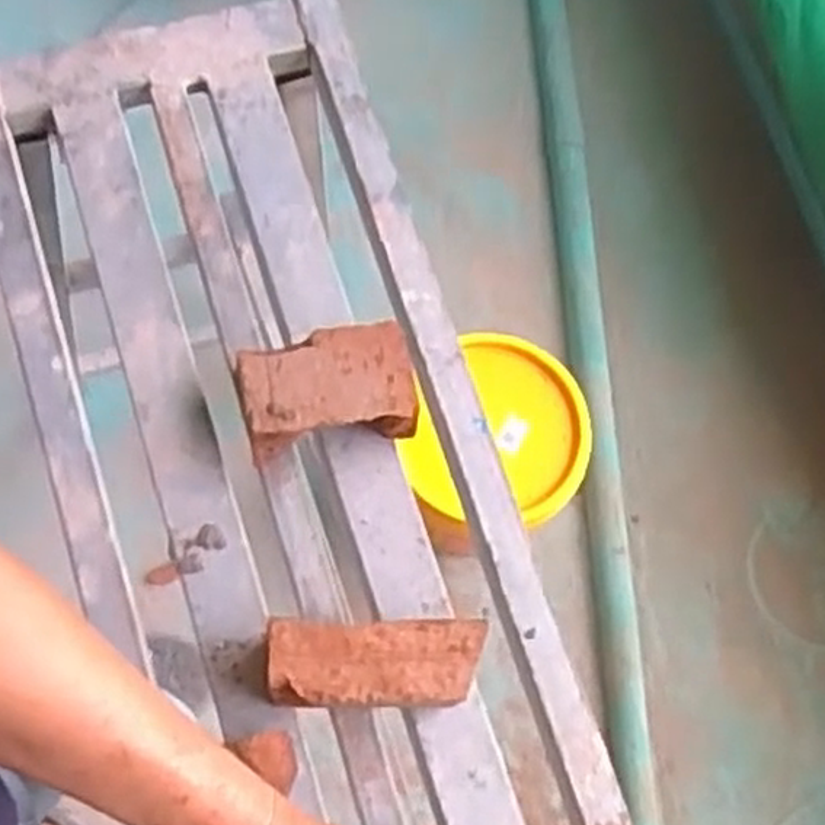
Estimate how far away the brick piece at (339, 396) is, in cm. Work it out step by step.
Endpoints: (239, 404), (416, 375)
Physical span ≈ 11.5 cm
Span in the image = √((416 - 239)² + (404 - 375)²) = 179 px
Focal length ≈ 1080 px
Distance = focal length · physical span / span in the image = 1080 · 11.5 / 179 = 69.4 cm
